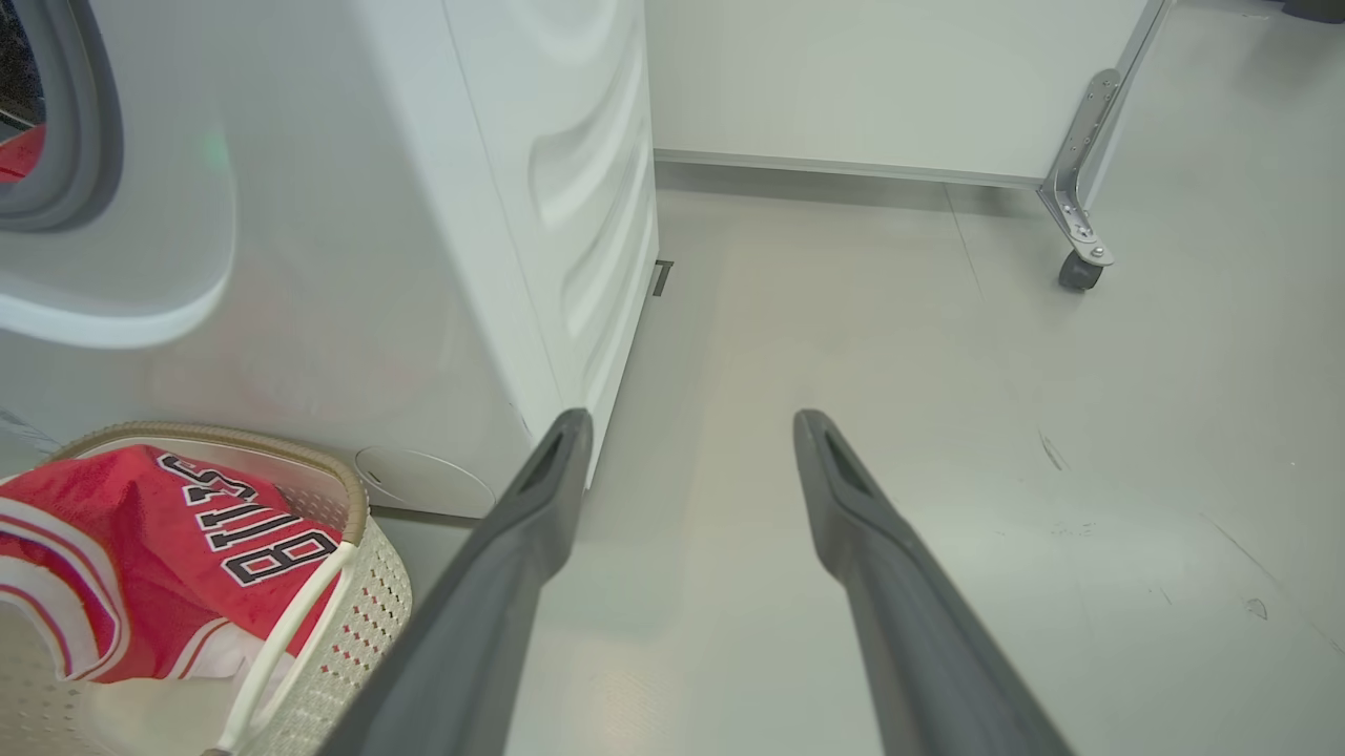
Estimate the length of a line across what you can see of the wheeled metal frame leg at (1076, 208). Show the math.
Actual size ≈ 24.5 cm
Edge pixels: (1073, 288), (1081, 102)
Size in pixels = √((1081 − 1073)² + (288 − 102)²) = 186 px
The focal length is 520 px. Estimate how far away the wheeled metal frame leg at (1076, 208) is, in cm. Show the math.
Depth = focal length × actual size ÷ size in pixels = 520 × 24.5 ÷ 186 = 68.5 cm
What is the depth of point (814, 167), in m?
0.77
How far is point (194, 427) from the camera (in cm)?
37.4
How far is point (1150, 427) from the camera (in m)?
0.52
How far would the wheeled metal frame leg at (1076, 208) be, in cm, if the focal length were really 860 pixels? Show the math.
Depth = focal length × actual size ÷ size in pixels = 860 × 24.5 ÷ 186 = 113.3 cm
